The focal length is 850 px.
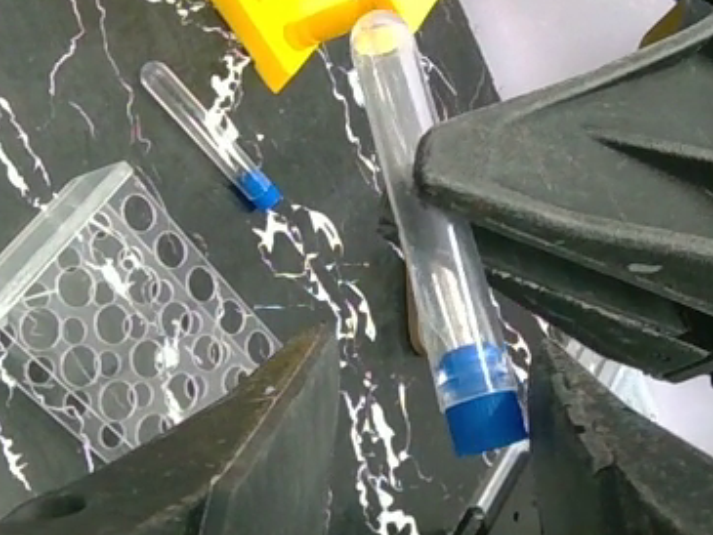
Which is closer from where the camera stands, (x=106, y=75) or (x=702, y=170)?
(x=702, y=170)

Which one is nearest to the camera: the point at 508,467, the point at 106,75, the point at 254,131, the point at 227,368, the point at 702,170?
the point at 702,170

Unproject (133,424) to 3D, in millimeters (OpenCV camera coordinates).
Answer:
(-87, 62, 344)

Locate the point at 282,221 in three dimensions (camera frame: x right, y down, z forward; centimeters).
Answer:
(-3.5, -2.3, 42.1)

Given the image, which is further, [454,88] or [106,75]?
[454,88]

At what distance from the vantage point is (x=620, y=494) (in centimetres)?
7.8

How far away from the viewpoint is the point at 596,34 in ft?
1.86

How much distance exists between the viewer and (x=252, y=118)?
414mm

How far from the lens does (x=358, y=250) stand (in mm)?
460

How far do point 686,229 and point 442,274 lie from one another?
4.9 cm

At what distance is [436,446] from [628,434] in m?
0.40

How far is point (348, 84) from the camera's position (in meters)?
0.47

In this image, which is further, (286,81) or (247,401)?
(286,81)

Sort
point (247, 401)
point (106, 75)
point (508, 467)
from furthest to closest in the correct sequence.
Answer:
point (508, 467) → point (106, 75) → point (247, 401)

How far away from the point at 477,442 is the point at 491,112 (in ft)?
0.19

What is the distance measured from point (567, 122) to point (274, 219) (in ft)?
0.90

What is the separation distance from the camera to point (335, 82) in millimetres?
462

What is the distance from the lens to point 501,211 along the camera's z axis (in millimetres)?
142

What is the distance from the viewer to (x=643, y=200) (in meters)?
0.15

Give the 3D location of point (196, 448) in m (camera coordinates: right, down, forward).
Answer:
(-0.017, 0.020, 0.096)

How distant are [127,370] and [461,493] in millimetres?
240

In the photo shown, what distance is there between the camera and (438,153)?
141mm

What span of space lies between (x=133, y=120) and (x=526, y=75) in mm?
335
